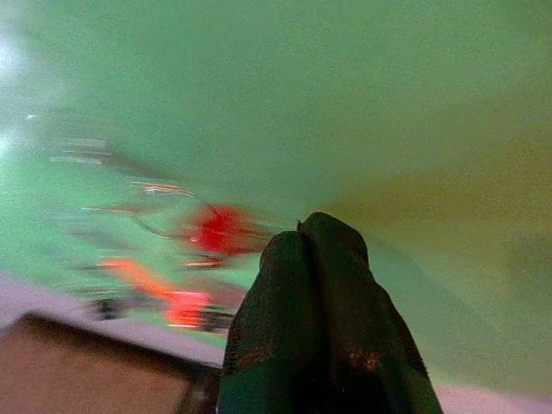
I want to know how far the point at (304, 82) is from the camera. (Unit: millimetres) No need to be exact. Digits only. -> 75
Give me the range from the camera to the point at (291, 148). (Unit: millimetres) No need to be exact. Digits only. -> 87
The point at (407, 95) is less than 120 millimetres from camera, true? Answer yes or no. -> Yes.
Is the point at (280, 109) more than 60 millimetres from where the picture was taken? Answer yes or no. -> Yes.
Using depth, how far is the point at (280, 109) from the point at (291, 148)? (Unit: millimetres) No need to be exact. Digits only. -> 11
